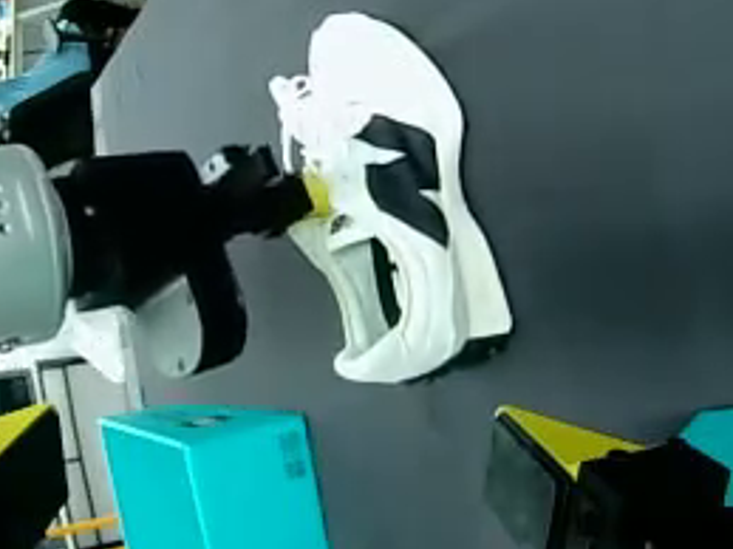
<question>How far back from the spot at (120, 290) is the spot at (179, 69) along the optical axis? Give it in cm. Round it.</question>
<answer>52</answer>
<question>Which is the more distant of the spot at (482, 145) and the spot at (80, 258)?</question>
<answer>spot at (482, 145)</answer>
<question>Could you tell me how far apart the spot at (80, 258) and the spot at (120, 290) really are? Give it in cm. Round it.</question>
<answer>3</answer>
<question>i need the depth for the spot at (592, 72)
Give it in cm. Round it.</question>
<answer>34</answer>
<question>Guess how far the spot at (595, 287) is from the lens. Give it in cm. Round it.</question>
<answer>36</answer>
